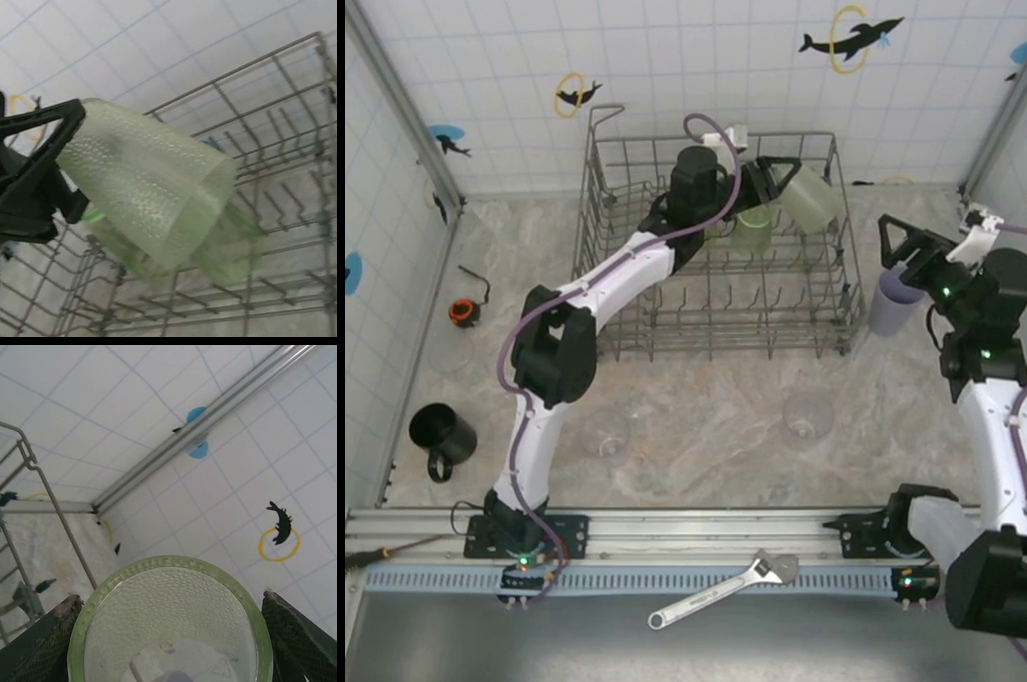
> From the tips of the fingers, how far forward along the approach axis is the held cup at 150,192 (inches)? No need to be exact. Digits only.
5
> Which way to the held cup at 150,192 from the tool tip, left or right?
left
